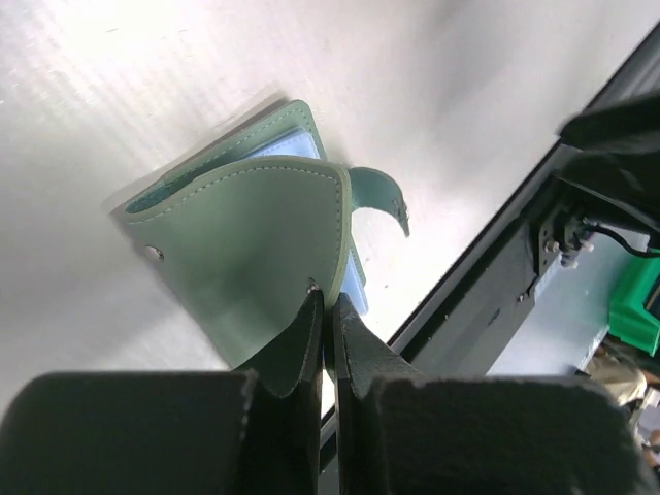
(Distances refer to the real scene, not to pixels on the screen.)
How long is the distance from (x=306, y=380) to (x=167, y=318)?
0.099m

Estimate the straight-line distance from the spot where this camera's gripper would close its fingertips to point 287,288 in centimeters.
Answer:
1.8

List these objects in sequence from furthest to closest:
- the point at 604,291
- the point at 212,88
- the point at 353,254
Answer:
1. the point at 604,291
2. the point at 353,254
3. the point at 212,88

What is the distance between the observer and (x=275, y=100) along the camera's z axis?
0.151m

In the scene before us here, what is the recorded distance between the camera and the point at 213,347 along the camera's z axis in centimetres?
17.0

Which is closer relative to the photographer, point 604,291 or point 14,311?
point 14,311

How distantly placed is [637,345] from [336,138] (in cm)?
83.5

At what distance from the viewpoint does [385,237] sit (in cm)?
22.4

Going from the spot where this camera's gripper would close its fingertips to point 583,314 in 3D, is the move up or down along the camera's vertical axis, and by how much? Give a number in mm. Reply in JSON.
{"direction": "down", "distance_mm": 71}

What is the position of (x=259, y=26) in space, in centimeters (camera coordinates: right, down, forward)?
(-2.6, -7.9, 13.7)

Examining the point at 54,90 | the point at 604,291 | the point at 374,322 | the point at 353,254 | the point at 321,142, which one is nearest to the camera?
the point at 54,90

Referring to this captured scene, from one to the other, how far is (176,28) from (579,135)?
172 mm

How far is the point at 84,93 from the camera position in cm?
11.1

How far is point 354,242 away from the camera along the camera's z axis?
8.15 inches

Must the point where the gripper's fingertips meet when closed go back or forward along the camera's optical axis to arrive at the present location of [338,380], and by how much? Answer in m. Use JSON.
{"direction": "back", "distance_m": 0.077}

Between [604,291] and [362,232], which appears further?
[604,291]

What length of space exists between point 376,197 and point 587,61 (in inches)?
9.85

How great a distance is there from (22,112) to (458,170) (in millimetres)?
215

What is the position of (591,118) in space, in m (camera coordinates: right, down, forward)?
(0.115, -0.061, 0.179)

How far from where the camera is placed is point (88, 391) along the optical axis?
1.26 inches

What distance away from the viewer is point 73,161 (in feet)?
0.377

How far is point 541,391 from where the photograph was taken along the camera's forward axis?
0.032 meters

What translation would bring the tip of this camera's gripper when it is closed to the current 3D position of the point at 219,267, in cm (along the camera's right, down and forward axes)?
(-4.2, -1.2, 0.2)

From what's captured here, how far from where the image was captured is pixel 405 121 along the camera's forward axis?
20.2 centimetres

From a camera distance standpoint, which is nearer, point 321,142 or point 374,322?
point 321,142

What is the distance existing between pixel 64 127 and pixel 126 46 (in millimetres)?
29

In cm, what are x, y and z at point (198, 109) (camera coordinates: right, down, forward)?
(-4.6, -4.8, 13.4)
